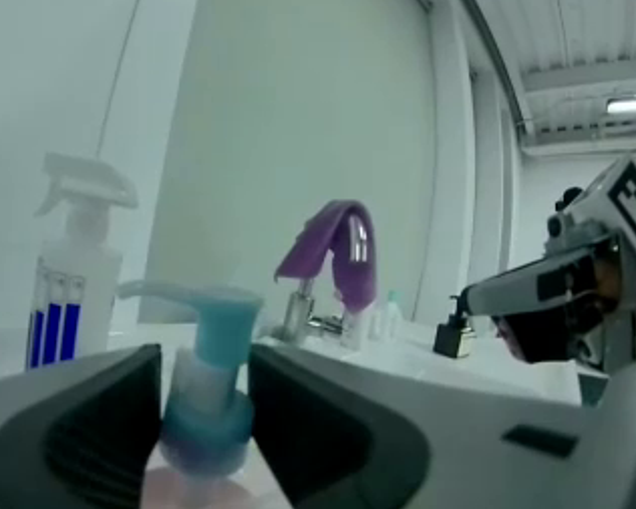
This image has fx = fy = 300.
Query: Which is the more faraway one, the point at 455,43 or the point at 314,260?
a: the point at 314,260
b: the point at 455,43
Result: b
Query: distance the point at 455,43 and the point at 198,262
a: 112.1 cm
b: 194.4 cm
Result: b
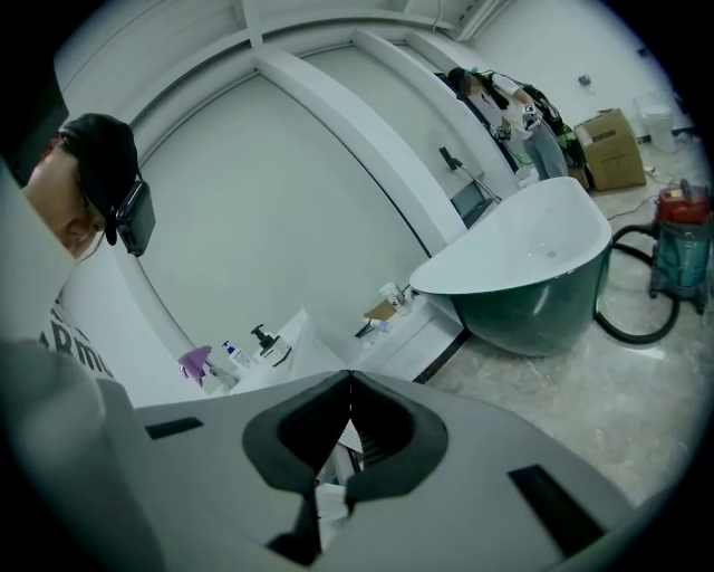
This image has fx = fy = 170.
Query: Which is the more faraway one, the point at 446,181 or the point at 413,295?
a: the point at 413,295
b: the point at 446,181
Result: b
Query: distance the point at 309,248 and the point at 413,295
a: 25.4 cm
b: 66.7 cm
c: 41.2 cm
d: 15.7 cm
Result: b
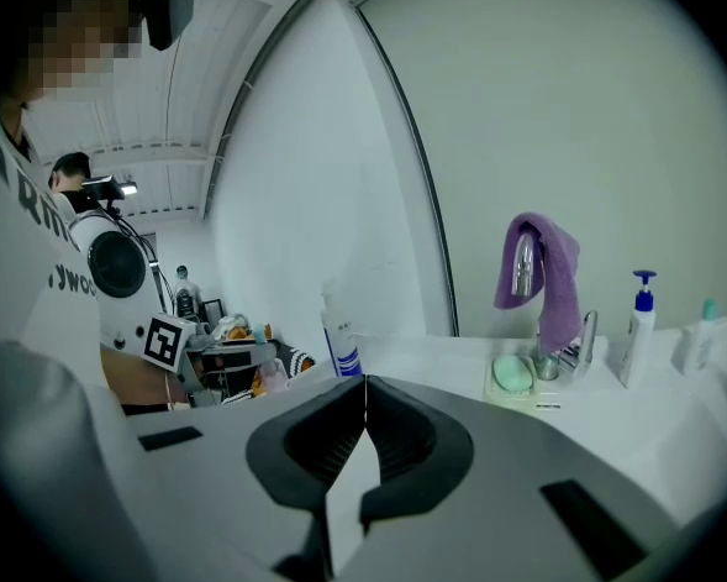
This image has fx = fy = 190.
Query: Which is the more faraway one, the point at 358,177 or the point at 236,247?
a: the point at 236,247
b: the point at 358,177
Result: a
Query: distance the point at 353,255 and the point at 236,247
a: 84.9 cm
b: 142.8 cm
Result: b
